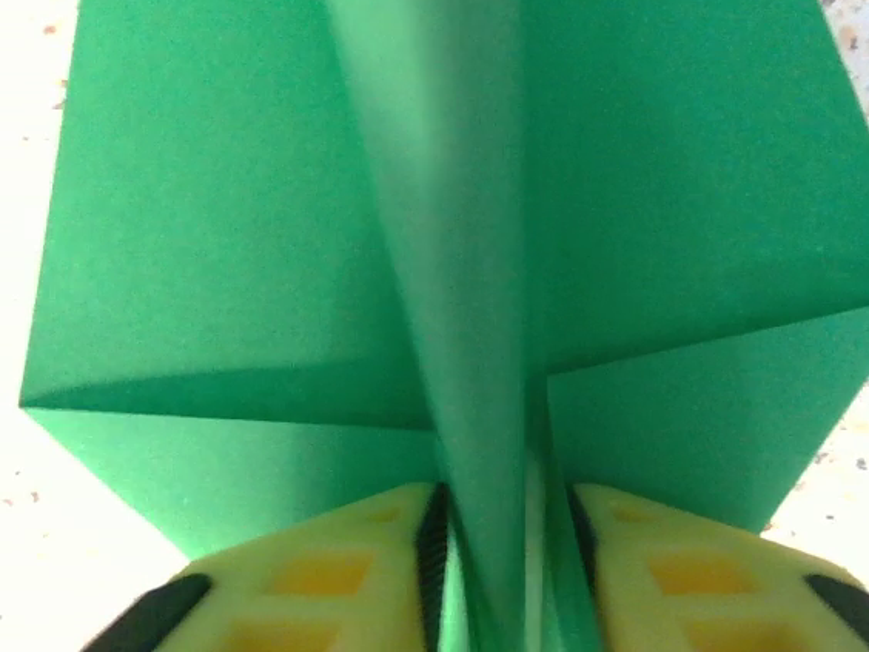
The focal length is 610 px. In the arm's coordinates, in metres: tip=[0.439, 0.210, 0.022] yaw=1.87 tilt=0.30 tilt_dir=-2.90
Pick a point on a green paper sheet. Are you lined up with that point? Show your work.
Green paper sheet: pixel (504, 205)
Spot straight below the gripper: (504, 512)
Offset right in the picture: about 0.001 m
Offset up in the picture: about 0.047 m
Picture right, in the arm's axes = (cos(yaw), sin(yaw)) = (cos(1.87), sin(1.87)) = (-0.295, 0.956)
Picture up, in the arm's axes = (-sin(yaw), cos(yaw)) = (-0.956, -0.295)
Move = offset right * picture right + offset up * picture up = 0.001 * (-0.295, 0.956) + 0.047 * (-0.956, -0.295) = (-0.045, -0.013) m
New position = tip + move = (0.439, 0.210) + (-0.045, -0.013) = (0.394, 0.197) m
Distance to move = sqrt((-0.045)^2 + (-0.013)^2) = 0.047 m
Lined up (within 0.02 m)? 0.047 >= 0.02, so no
